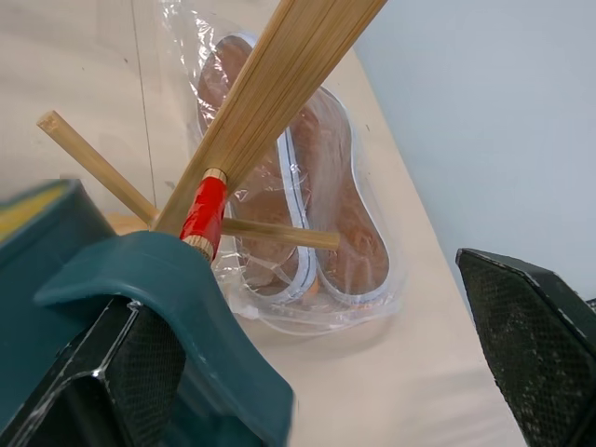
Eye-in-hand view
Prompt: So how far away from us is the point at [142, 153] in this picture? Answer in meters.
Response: approximately 0.319 m

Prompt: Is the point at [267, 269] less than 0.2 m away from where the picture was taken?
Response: no

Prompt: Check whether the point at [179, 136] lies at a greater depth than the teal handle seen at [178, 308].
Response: yes

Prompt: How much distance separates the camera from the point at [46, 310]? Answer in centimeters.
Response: approximately 7.0 cm

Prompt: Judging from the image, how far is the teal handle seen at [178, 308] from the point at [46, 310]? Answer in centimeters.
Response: approximately 2.8 cm

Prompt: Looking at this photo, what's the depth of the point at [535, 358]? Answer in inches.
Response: approximately 2.7 in

